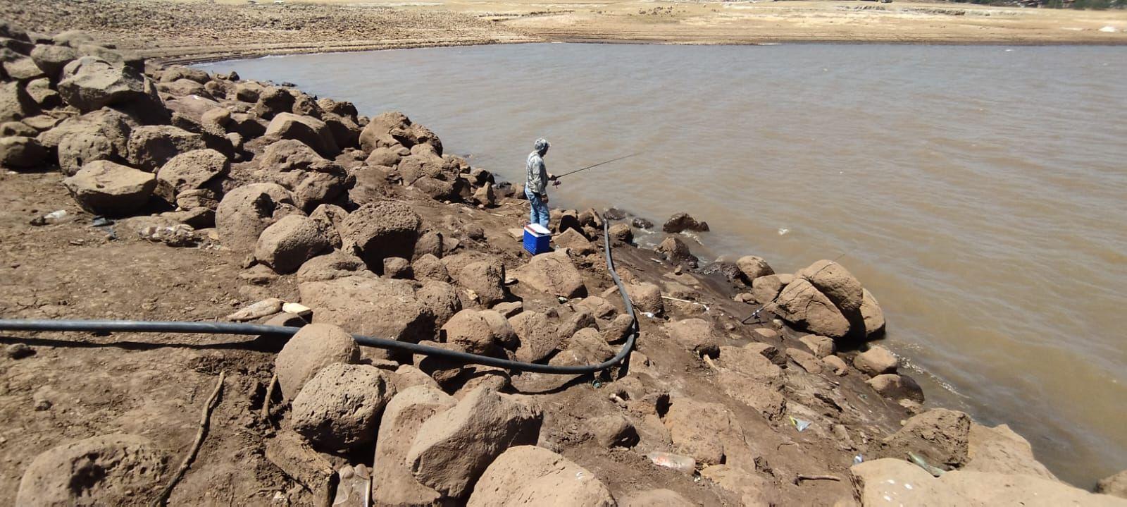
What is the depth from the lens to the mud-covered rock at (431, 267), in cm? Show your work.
Edges: (411, 267), (446, 267)
Physical span across the view ≈ 34.9 cm
Span in pixels = 446 - 411 = 35 px
Focal length ≈ 570 px
Depth = focal length * physical span / span in pixels = 570 * 34.9 / 35 = 568.4 cm
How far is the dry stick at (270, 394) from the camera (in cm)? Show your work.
Edges: (275, 373), (264, 420)
Physical span across the view ≈ 30.0 cm
Span in pixels = sqrt((275 - 264)^2 + (420 - 373)^2) = 48 px
Depth = focal length * physical span / span in pixels = 570 * 30.0 / 48 = 356.2 cm
